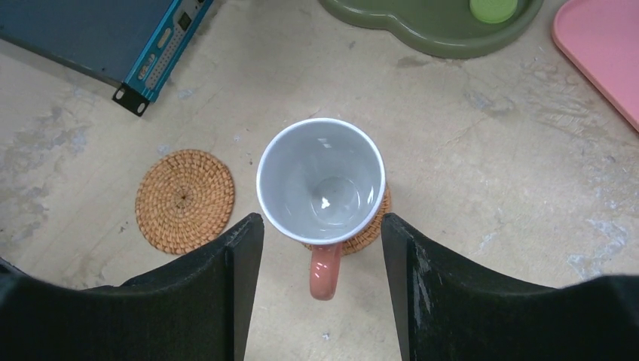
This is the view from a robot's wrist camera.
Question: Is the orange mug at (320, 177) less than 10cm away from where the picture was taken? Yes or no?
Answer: no

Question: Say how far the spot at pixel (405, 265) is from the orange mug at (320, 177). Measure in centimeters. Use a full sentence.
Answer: distance from the spot at pixel (405, 265) to the orange mug at (320, 177) is roughly 18.9cm

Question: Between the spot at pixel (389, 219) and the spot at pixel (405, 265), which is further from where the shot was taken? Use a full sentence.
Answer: Measured from the camera, the farther of the spot at pixel (405, 265) and the spot at pixel (389, 219) is the spot at pixel (389, 219).

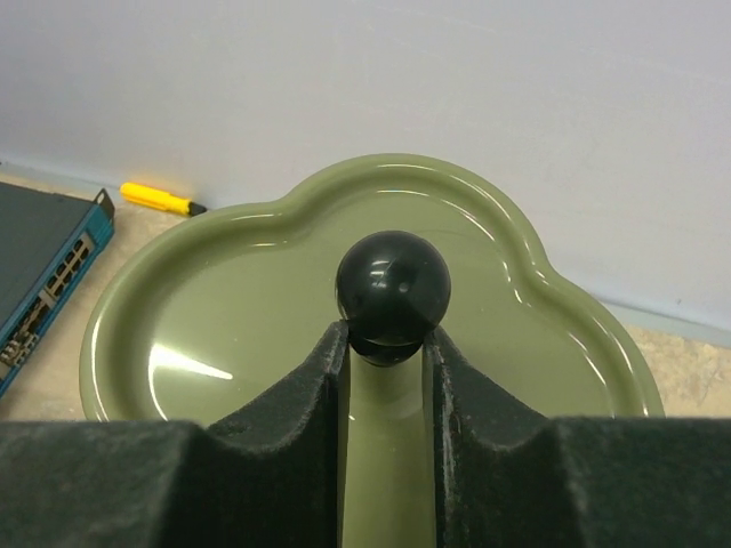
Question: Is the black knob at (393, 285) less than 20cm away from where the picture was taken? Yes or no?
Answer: yes

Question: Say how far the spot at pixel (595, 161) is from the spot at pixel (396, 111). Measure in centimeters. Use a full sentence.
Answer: distance from the spot at pixel (595, 161) to the spot at pixel (396, 111) is roughly 16.8cm

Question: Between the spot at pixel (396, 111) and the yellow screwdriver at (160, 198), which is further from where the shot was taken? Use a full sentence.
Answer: Measured from the camera, the farther of the yellow screwdriver at (160, 198) and the spot at pixel (396, 111) is the yellow screwdriver at (160, 198).

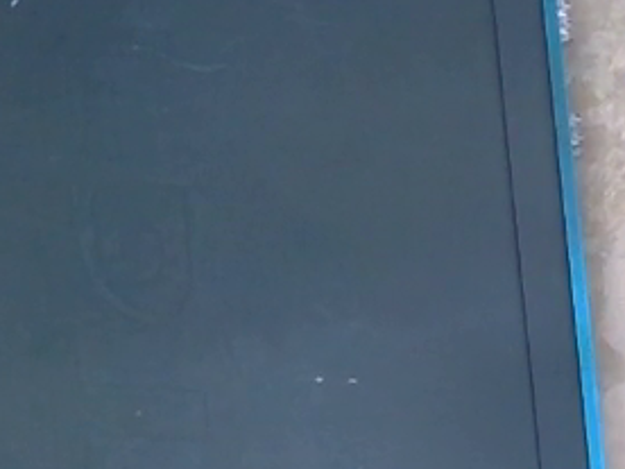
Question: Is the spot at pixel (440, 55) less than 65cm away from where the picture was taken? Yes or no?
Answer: yes

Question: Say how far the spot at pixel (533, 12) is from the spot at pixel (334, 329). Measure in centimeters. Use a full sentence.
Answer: distance from the spot at pixel (533, 12) to the spot at pixel (334, 329) is roughly 12.0cm

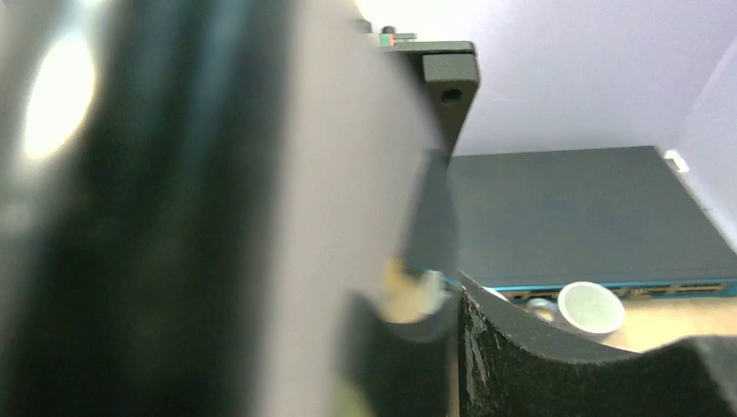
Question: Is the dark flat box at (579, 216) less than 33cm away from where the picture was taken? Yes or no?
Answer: no

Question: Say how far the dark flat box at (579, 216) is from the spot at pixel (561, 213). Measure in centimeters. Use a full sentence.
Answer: distance from the dark flat box at (579, 216) to the spot at pixel (561, 213) is roughly 2.5cm

